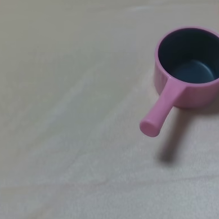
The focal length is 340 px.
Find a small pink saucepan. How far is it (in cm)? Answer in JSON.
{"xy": [194, 67], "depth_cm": 44.1}
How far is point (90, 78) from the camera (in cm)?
44.2
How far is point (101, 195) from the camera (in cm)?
36.3
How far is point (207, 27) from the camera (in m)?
0.482
